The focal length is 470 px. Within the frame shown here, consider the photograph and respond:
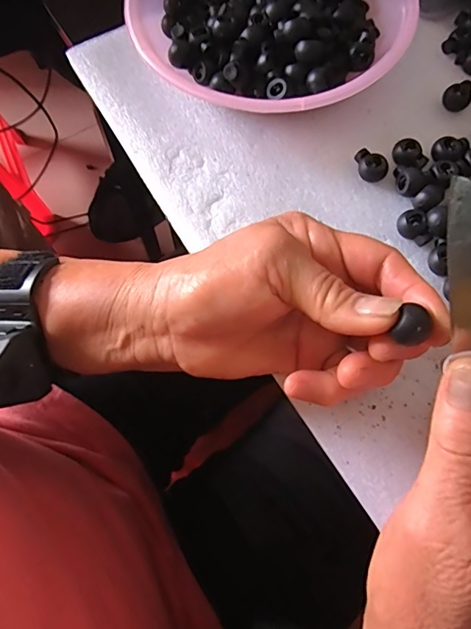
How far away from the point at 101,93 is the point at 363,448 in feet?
0.940

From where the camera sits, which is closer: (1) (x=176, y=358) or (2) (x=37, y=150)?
(1) (x=176, y=358)

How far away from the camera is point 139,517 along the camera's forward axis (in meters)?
0.358

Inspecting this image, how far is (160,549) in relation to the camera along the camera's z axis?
350mm

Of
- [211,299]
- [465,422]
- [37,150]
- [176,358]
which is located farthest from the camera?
[37,150]

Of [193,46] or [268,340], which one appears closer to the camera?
[268,340]

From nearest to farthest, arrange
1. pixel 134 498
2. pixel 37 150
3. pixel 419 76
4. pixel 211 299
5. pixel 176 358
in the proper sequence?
pixel 211 299 < pixel 176 358 < pixel 419 76 < pixel 134 498 < pixel 37 150

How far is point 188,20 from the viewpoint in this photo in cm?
33.2

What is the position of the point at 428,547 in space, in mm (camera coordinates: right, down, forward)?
(66, 79, 169)

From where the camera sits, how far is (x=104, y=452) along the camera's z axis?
37.7cm

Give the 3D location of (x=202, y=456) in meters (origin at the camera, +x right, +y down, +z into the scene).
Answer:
(-0.033, 0.141, 0.483)

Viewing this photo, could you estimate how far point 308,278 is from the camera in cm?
20.5

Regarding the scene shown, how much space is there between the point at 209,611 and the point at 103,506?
0.103 metres

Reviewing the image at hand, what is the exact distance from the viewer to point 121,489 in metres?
0.366

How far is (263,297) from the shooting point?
206mm

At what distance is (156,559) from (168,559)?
0.042 feet

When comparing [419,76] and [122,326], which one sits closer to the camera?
[122,326]

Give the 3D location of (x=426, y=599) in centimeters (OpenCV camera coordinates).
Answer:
(6.6, 9.8, 17.2)

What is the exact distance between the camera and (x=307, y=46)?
0.284 meters

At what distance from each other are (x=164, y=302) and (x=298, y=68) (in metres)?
0.183

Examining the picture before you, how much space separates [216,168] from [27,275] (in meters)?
0.136

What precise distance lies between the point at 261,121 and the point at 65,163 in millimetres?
990

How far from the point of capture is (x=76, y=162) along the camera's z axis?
1165mm
